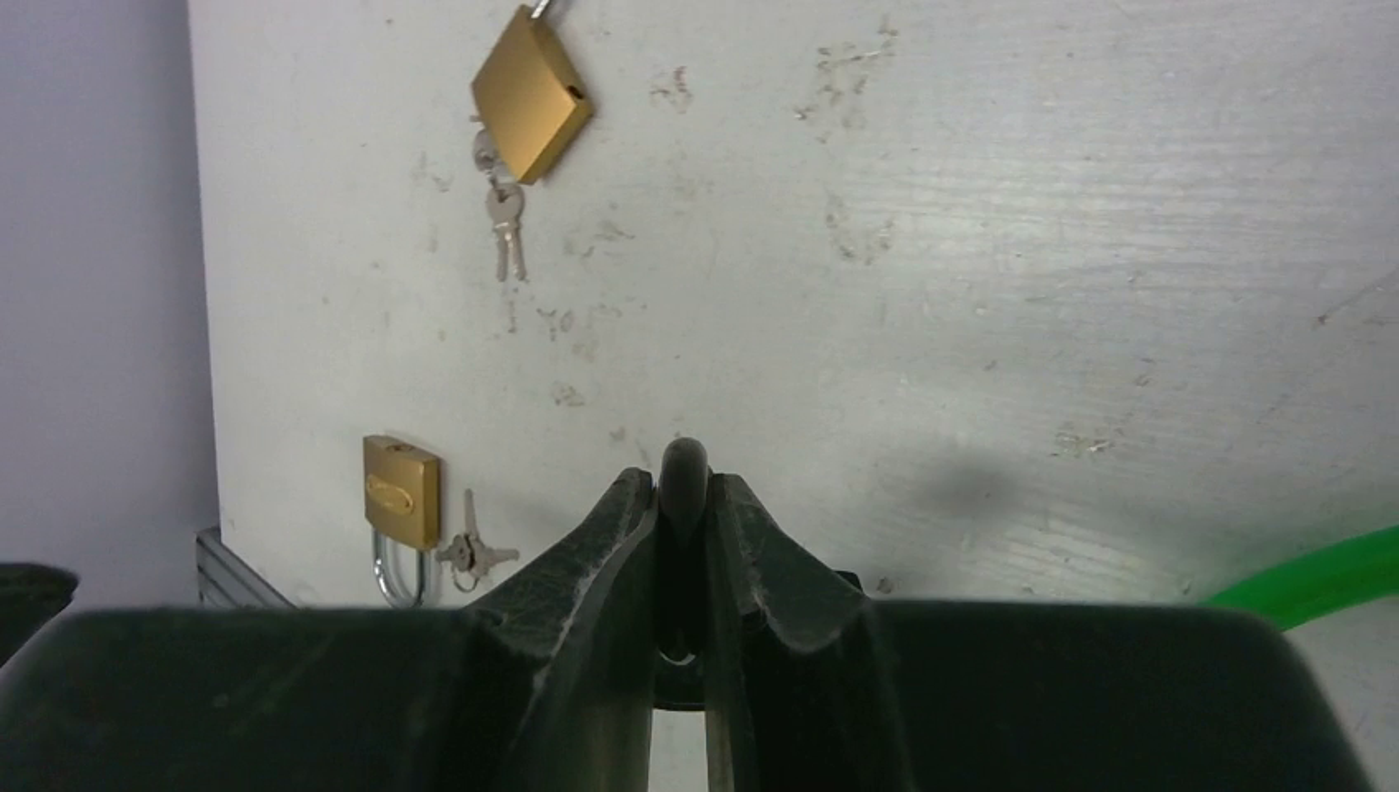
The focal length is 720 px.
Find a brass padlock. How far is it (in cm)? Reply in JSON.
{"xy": [527, 86], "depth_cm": 28.7}
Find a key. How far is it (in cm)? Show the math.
Location: (502, 197)
Edges: (505, 183), (507, 276)
Apparent size = sqrt((507 - 505)**2 + (276 - 183)**2) = 93 px
True size ~ 4.2 cm
Depth = focal length * true size / apparent size = 720 * 4.2 / 93 = 32.5 cm
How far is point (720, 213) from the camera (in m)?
0.25
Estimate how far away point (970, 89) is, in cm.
19.5
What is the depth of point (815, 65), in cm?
22.3
